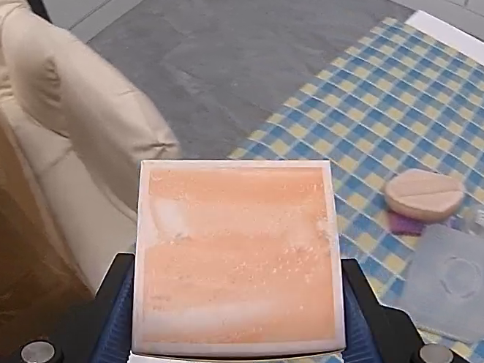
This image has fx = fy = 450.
**Given a 1 in finger opening, is the square orange-topped box @ x=235, y=243 too wide? Return JSON.**
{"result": true}

**in the image, relative to the square orange-topped box @ x=235, y=243, is the tan oval sponge left or right? Return JSON.**
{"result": "right"}

**Judging by depth from the camera, is the tan oval sponge closer or farther than the square orange-topped box @ x=235, y=243? Return JSON.**
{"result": "farther"}

